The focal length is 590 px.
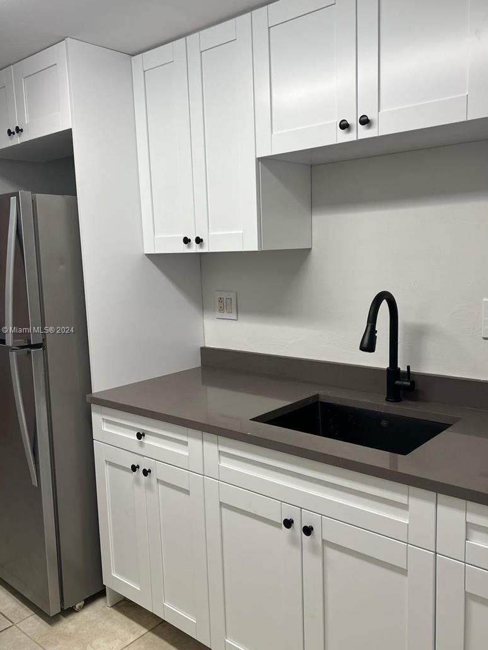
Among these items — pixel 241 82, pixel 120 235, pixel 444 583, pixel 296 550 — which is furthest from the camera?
pixel 120 235

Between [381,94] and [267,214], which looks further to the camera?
[267,214]

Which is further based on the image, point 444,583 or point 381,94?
point 381,94

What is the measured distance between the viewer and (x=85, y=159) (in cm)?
218

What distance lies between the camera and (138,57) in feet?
7.47

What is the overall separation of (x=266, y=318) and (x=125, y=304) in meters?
0.57

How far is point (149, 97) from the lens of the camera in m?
2.27

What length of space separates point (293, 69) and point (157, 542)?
5.41 ft

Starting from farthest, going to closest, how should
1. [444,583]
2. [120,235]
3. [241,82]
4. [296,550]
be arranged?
[120,235] → [241,82] → [296,550] → [444,583]

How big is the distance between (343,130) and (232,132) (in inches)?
17.9

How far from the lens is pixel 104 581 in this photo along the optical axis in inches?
92.6

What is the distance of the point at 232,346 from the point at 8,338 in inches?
36.0

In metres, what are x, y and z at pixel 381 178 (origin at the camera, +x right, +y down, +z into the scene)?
(0.47, -0.50, 2.03)

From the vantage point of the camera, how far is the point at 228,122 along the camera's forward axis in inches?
80.0

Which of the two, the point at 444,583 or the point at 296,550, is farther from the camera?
the point at 296,550

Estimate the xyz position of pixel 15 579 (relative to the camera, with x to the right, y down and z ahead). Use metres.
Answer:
(-0.96, 1.07, 2.45)

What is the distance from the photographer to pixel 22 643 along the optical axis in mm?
2191

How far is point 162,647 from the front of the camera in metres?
2.13

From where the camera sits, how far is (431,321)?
1949mm

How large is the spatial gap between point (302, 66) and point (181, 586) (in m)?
1.75

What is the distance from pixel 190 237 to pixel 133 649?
1.52m

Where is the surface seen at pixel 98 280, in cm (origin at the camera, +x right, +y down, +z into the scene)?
(-56, -17, 225)

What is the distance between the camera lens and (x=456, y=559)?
132 centimetres
